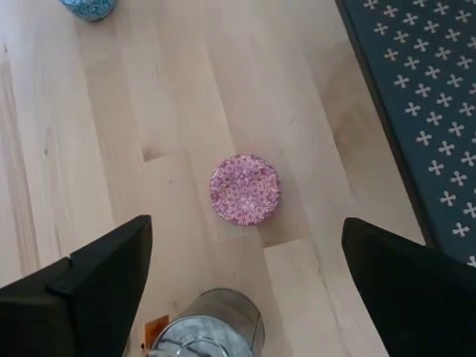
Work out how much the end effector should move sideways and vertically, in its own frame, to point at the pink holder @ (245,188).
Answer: right: 1.0 cm, then down: 5.1 cm
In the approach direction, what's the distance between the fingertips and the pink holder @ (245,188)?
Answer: 15.8 cm
